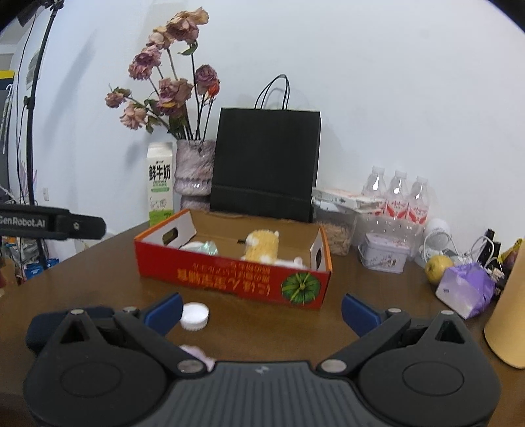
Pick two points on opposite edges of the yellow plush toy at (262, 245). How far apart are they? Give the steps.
True size ~ 5.5 cm
Endpoints: (245, 243), (278, 248)
Size in pixels = sqrt((278 - 245)**2 + (248 - 243)**2) = 33 px
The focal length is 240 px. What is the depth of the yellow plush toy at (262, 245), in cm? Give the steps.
Depth = focal length * true size / size in pixels = 240 * 5.5 / 33 = 40.0 cm
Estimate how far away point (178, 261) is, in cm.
37.1
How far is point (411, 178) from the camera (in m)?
0.543
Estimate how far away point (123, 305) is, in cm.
31.8
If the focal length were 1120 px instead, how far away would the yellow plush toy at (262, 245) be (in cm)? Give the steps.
Depth = focal length * true size / size in pixels = 1120 * 5.5 / 33 = 186.7 cm
